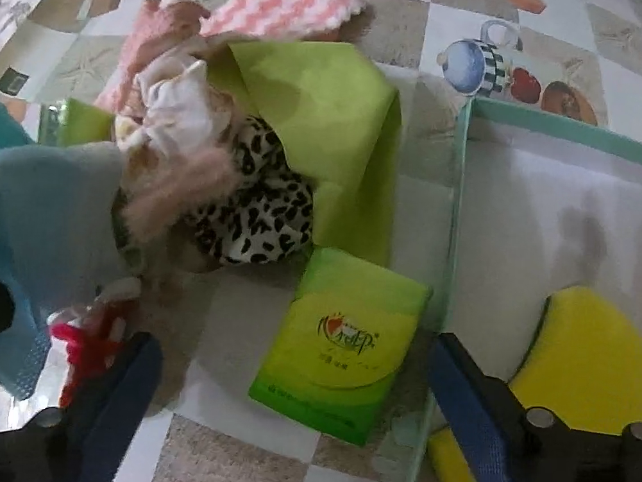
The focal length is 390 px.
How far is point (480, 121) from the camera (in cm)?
16.2
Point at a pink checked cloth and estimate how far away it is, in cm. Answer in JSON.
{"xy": [285, 3], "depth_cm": 21.0}
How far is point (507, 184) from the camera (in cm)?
16.4
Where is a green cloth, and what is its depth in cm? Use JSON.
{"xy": [331, 107], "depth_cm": 14.8}
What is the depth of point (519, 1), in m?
0.21
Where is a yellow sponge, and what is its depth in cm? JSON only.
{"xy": [588, 368], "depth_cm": 10.5}
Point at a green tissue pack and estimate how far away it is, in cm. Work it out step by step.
Pixel: (328, 371)
Edge pixels: (303, 423), (376, 265)
Apparent span = sqrt((376 - 303)^2 + (423 - 265)^2) = 174 px
Physical span ≈ 6.2 cm
Distance from the camera = focal length * physical span / apparent span = 390 * 6.2 / 174 = 13.9 cm
